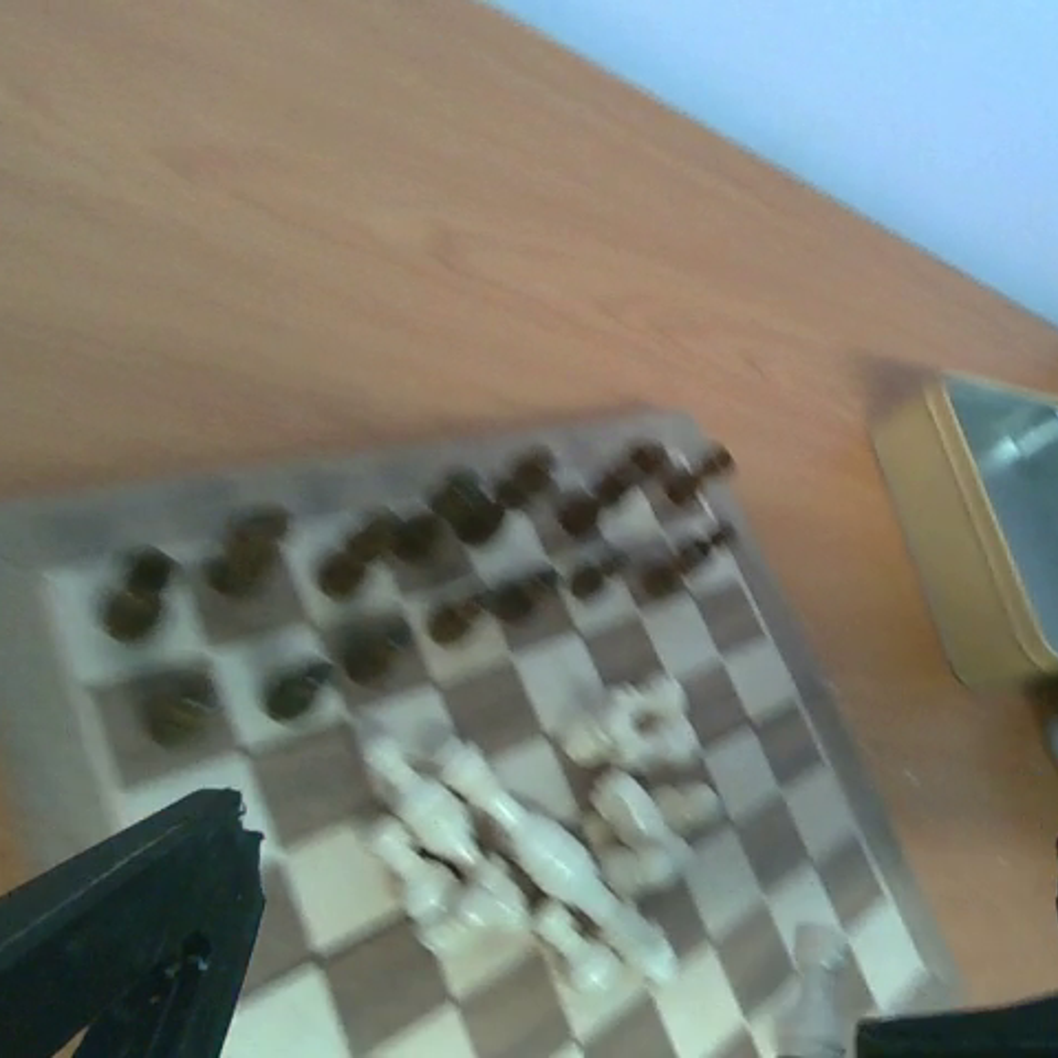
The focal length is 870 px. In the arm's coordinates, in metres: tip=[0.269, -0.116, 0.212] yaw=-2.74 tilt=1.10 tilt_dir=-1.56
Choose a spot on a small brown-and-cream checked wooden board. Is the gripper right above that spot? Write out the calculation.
Small brown-and-cream checked wooden board: at (342, 981)
Where the gripper would land: (226, 965)
Error right in the picture ≈ 0.025 m
Error up in the picture ≈ -0.004 m
Picture right, in the arm's axes = (cos(yaw), sin(yaw)) = (cos(-2.74), sin(-2.74)) = (-0.920, -0.391)
Picture up, in the arm's axes = (-sin(yaw), cos(yaw)) = (0.391, -0.920)
Move = error right · picture right + error up · picture up = 0.025 · (-0.920, -0.391) + (-0.004) · (0.391, -0.920) = (-0.025, -0.006) m
New position = tip + move = (0.269, -0.116) + (-0.025, -0.006) = (0.244, -0.122) m
Length of the move = √((-0.025)² + (-0.006)²) = 0.026 m
Lined up (within 0.02 m)? 0.026 ≥ 0.02, so no
